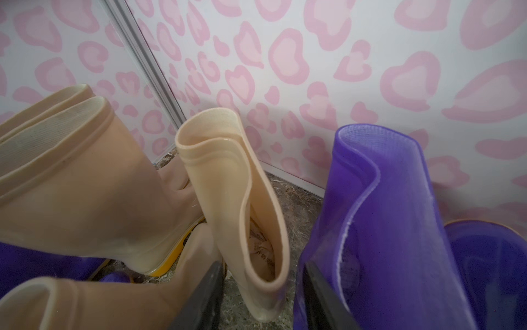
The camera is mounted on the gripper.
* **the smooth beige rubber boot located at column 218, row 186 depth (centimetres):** 16.7
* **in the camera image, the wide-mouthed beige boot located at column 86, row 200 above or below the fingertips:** above
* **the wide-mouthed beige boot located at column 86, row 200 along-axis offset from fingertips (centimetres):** 9.5
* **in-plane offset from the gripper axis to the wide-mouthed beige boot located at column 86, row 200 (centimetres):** left: 18.6; down: 2.9
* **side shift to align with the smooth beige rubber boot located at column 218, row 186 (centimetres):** left: 4.0
